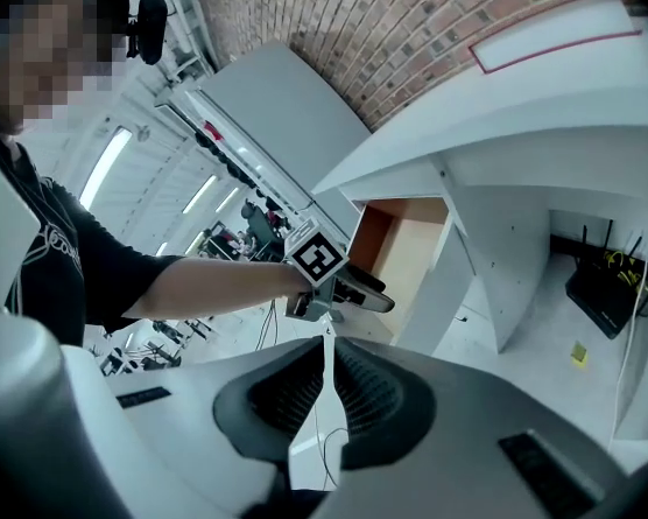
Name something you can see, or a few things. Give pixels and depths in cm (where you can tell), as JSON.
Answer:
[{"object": "open wood-lined drawer", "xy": [406, 235], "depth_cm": 46.7}, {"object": "white desk", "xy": [512, 125]}]

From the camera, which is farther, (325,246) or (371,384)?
(325,246)

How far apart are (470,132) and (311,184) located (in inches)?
34.11

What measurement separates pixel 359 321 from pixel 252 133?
92.1 cm

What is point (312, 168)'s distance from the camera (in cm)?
83.4

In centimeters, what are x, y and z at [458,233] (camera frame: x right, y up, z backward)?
(19.8, 3.6, -21.9)

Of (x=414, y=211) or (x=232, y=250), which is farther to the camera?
(x=232, y=250)

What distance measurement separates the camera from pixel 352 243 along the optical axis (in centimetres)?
52.3

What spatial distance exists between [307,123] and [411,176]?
32.79 inches

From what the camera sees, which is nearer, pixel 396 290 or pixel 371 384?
pixel 371 384

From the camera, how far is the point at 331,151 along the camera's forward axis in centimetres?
83.2

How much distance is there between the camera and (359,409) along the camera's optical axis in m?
0.080

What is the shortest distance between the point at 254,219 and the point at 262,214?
0.648 feet

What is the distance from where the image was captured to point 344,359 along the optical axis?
9.6cm

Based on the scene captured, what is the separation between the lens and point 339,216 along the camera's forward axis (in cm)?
94.6

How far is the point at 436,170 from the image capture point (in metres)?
0.162

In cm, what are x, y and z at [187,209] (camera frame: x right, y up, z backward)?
(-356.2, 125.5, -379.5)

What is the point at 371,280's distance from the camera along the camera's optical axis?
0.292 meters
